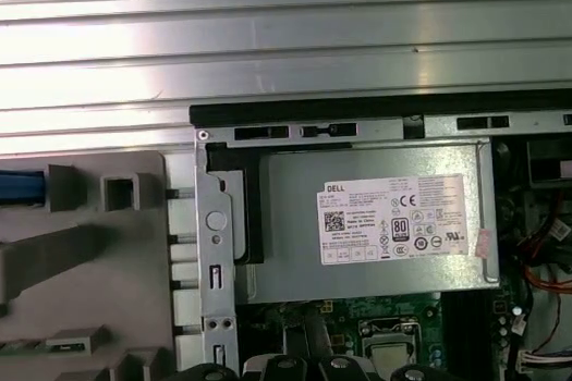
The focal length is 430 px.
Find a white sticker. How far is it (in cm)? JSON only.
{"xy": [396, 218], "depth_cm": 22.2}
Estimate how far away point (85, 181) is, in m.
0.370
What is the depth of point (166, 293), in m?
0.369
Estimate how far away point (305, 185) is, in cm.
22.1
